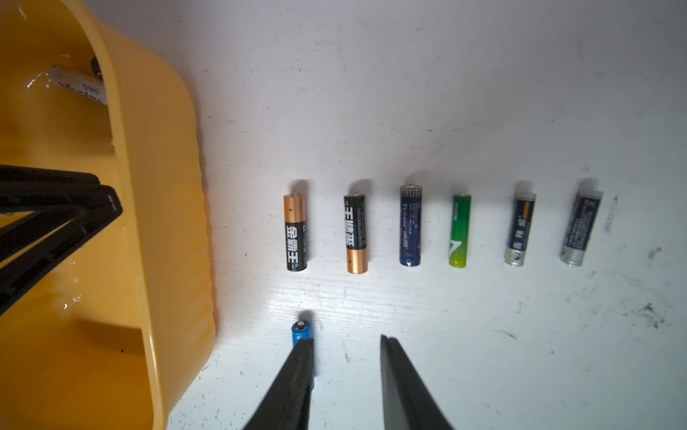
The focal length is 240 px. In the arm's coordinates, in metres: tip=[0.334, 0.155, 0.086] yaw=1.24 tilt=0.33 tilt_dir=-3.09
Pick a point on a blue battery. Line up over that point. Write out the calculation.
Blue battery: at (411, 191)
Spot straight below the gripper: (358, 273)
Error right in the image: about 0.032 m
Error up in the image: about 0.054 m
Image right, in the arm's axes = (cos(yaw), sin(yaw)) = (cos(1.24), sin(1.24)) = (0.325, 0.946)
Image up, in the arm's axes = (-sin(yaw), cos(yaw)) = (-0.946, 0.325)
Move = error right * image right + error up * image up = 0.032 * (0.325, 0.946) + 0.054 * (-0.946, 0.325) = (-0.041, 0.048) m
New position = tip + move = (0.334, 0.155) + (-0.041, 0.048) = (0.293, 0.203) m
Distance to move = sqrt((-0.041)^2 + 0.048^2) = 0.063 m
Lined up already (within 0.02 m)? 0.063 >= 0.02, so no
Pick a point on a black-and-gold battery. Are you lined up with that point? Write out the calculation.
Black-and-gold battery: at (354, 200)
Spot straight below the gripper: (358, 273)
Error right in the image: about -0.002 m
Error up in the image: about 0.049 m
Image right, in the arm's axes = (cos(yaw), sin(yaw)) = (cos(1.24), sin(1.24)) = (0.325, 0.946)
Image up, in the arm's axes = (-sin(yaw), cos(yaw)) = (-0.946, 0.325)
Move = error right * image right + error up * image up = -0.002 * (0.325, 0.946) + 0.049 * (-0.946, 0.325) = (-0.047, 0.014) m
New position = tip + move = (0.334, 0.155) + (-0.047, 0.014) = (0.287, 0.169) m
Distance to move = sqrt((-0.047)^2 + 0.014^2) = 0.049 m
Lined up (within 0.02 m)? 0.049 >= 0.02, so no
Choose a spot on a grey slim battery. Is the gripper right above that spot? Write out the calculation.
Grey slim battery: at (588, 202)
Spot straight below the gripper: (358, 273)
Error right in the image: about 0.130 m
Error up in the image: about 0.050 m
Image right, in the arm's axes = (cos(yaw), sin(yaw)) = (cos(1.24), sin(1.24)) = (0.325, 0.946)
Image up, in the arm's axes = (-sin(yaw), cos(yaw)) = (-0.946, 0.325)
Move = error right * image right + error up * image up = 0.130 * (0.325, 0.946) + 0.050 * (-0.946, 0.325) = (-0.005, 0.139) m
New position = tip + move = (0.334, 0.155) + (-0.005, 0.139) = (0.329, 0.294) m
Distance to move = sqrt((-0.005)^2 + 0.139^2) = 0.139 m
Lined up (within 0.02 m)? 0.139 >= 0.02, so no
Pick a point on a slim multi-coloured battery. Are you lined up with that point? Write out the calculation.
Slim multi-coloured battery: at (523, 202)
Spot straight below the gripper: (358, 273)
Error right in the image: about 0.096 m
Error up in the image: about 0.049 m
Image right, in the arm's axes = (cos(yaw), sin(yaw)) = (cos(1.24), sin(1.24)) = (0.325, 0.946)
Image up, in the arm's axes = (-sin(yaw), cos(yaw)) = (-0.946, 0.325)
Move = error right * image right + error up * image up = 0.096 * (0.325, 0.946) + 0.049 * (-0.946, 0.325) = (-0.015, 0.107) m
New position = tip + move = (0.334, 0.155) + (-0.015, 0.107) = (0.319, 0.262) m
Distance to move = sqrt((-0.015)^2 + 0.107^2) = 0.108 m
Lined up (within 0.02 m)? 0.108 >= 0.02, so no
